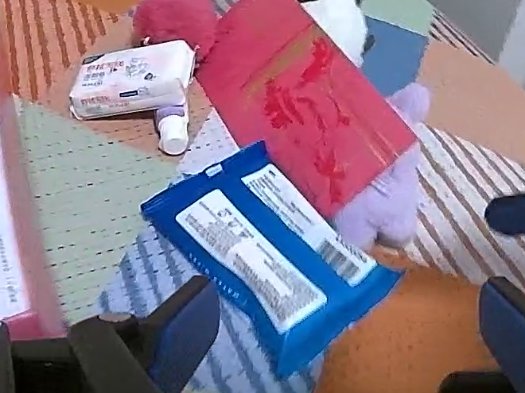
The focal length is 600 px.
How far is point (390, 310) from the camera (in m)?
0.32
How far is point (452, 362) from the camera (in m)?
0.30
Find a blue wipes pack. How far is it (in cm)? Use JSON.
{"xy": [270, 247], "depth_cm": 30.1}
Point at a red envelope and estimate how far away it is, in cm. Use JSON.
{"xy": [313, 103], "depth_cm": 36.1}
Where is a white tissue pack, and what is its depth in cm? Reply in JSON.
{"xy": [130, 77], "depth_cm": 36.0}
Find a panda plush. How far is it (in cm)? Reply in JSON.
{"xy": [336, 17], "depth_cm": 40.0}
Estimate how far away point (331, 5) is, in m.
0.40
